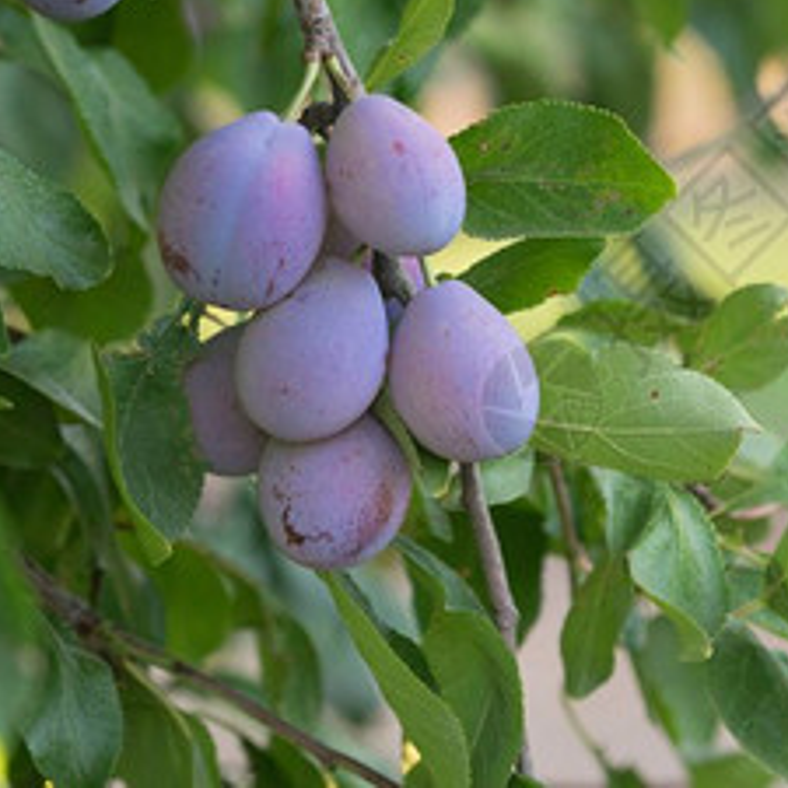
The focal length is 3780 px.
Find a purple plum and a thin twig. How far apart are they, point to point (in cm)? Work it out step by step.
Purple plum: pixel (243, 211), depth ~ 80.4 cm
Thin twig: pixel (492, 572), depth ~ 86.8 cm
Difference across the image ~ 9.6 cm
Depth difference = 86.8 - 80.4 = 6.4 cm
Straight-line distance = sqrt(difference across the image**2 + depth difference**2) = sqrt(9.6**2 + 6.4**2) = 11.5 cm
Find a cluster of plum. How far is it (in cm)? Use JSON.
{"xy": [334, 320], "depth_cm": 81.6}
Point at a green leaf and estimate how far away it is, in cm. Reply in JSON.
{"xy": [152, 436], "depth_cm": 86.7}
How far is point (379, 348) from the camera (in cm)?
82.6
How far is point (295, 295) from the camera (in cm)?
82.0
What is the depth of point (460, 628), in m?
0.88
